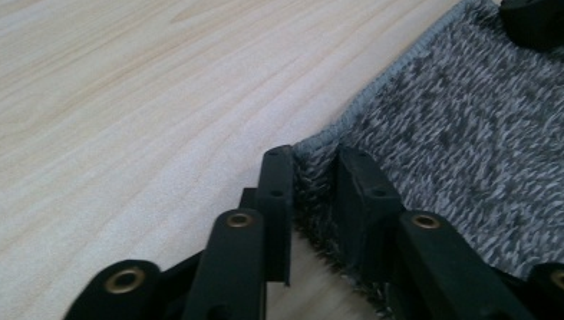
Is the surface at (141, 300) more in the foreground than the surface at (139, 82)?

Yes

Is the surface at (45, 33) more in the foreground than the surface at (230, 316)?

No

Between the surface at (45, 33) and the surface at (230, 316), how far is it?

Just about 7 inches.

How far off is the surface at (139, 82) from the surface at (158, 198)?

2 inches or so.

distance from the surface at (141, 300) to the surface at (293, 284)?

Approximately 2 inches.

How far away from the viewer does the surface at (296, 241) sit?

4 inches, roughly.

